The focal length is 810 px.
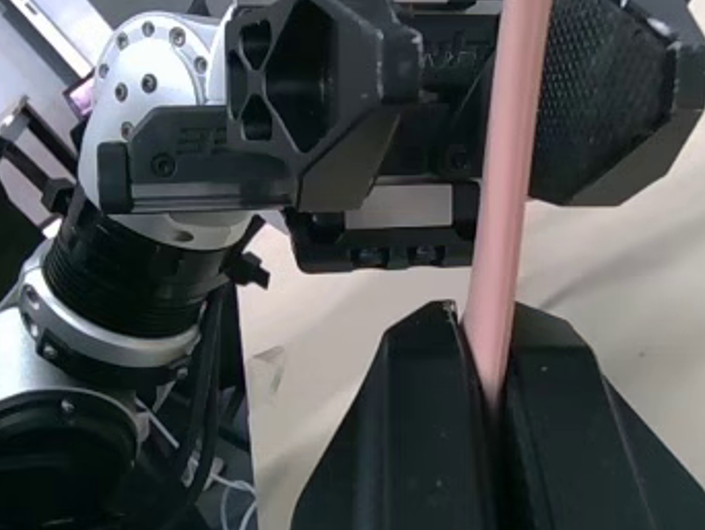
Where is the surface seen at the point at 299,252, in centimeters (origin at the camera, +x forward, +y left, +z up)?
(15.3, 1.0, 0.2)

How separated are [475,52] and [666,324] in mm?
181

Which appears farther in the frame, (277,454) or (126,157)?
(277,454)

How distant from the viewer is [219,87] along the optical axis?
0.23m

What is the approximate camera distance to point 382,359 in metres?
0.07

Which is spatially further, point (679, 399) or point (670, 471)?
point (679, 399)

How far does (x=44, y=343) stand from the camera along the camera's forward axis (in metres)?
0.29

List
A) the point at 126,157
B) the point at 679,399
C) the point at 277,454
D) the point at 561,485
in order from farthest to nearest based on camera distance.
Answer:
the point at 277,454
the point at 679,399
the point at 126,157
the point at 561,485

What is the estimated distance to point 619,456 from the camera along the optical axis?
0.216 feet

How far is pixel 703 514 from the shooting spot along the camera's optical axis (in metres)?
0.06

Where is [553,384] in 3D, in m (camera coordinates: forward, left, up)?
(0.071, -0.018, -0.010)

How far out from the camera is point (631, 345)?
11.27 inches

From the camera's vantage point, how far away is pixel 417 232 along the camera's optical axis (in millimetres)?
152

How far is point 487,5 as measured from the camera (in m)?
0.14

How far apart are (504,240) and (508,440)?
0.02 m

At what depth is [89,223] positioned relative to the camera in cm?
26.4

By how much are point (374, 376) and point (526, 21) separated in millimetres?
33

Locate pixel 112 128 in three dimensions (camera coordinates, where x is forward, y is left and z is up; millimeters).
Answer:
(242, 70, 40)

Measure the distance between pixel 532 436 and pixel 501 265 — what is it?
16 mm

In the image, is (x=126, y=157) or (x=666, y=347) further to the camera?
(x=666, y=347)

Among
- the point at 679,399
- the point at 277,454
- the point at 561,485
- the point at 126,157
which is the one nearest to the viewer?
the point at 561,485

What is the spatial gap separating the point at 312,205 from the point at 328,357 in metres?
0.28

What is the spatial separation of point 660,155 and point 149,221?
18.5cm
